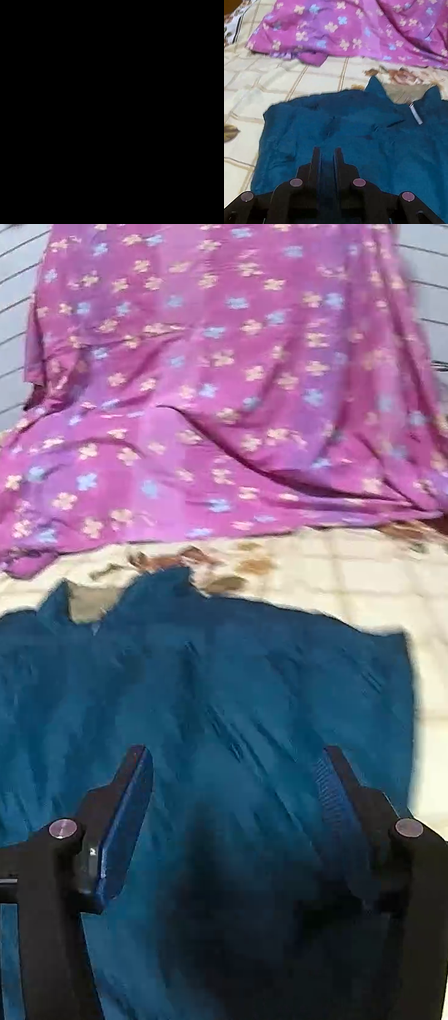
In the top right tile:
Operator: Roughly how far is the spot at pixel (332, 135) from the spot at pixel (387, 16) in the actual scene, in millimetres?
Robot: Best guess: 694 mm.
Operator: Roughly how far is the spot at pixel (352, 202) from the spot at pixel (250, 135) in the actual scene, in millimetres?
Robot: Best guess: 248 mm.
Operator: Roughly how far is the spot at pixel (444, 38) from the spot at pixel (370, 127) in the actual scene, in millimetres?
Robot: Best guess: 817 mm.
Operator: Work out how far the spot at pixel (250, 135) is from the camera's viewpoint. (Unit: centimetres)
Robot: Somewhere near 25 cm.
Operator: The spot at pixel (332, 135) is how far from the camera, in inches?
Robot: It's about 8 in away.
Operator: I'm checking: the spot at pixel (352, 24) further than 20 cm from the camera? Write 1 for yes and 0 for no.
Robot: 1
